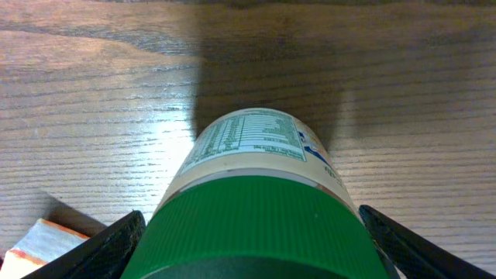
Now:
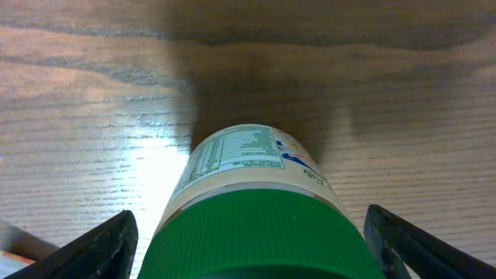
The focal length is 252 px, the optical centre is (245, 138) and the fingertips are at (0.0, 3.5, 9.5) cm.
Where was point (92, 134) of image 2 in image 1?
[119, 106]
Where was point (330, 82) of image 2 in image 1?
[370, 47]
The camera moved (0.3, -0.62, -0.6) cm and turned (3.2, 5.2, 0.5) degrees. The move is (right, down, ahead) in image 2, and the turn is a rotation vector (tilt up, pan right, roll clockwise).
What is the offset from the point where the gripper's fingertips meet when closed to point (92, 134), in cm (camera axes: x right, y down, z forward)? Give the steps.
Same point in image 1: (119, 106)
Lens distortion: small
Without the rotation = (119, 106) rotated by (-3.2, -5.2, -0.5) degrees = (90, 120)
Parallax in y = 120 − 134 = -14 px
Pixels from centre = 120 − 138 = -18 px
Depth = (focal length × move down − pixels from centre × move ahead) / parallax = (252 × (-0.62) − (-18) × (-0.6)) / (-14) = (-156.24 − 10.8) / (-14) = -167.04 / (-14) = 11.9 cm
Right of the camera = (x − centre x) × depth / focal length = (92 − 245) × 11.9 / 252 = -7.2 cm
Down from the camera = (y − centre y) × depth / focal length = (134 − 138) × 11.9 / 252 = -0.2 cm
From the fingertips = (right, down, depth) − fingertips = (-7.2, -0.2, 11.9) − (0.0, 3.5, 9.5) = (-7.2, -3.7, 2.4) cm
If I closed now, would that point be between the fingertips? no
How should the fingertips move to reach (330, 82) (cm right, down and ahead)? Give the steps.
Same point in image 1: (370, 47)
Lens distortion: small
Without the rotation = (370, 47) rotated by (-3.2, -5.2, -0.5) degrees = (340, 65)
Parallax in y = 65 − 82 = -17 px
Pixels from centre = 65 − 138 = -73 px
Depth = (focal length × move down − pixels from centre × move ahead) / parallax = (252 × (-0.62) − (-73) × (-0.6)) / (-17) = (-156.24 − 43.8) / (-17) = -200.04 / (-17) = 11.8 cm
Right of the camera = (x − centre x) × depth / focal length = (330 − 245) × 11.8 / 252 = 4.0 cm
Down from the camera = (y − centre y) × depth / focal length = (82 − 138) × 11.8 / 252 = -2.6 cm
From the fingertips = (right, down, depth) − fingertips = (4.0, -2.6, 11.8) − (0.0, 3.5, 9.5) = (4.0, -6.1, 2.3) cm
If I closed now, would that point be between the fingertips? no
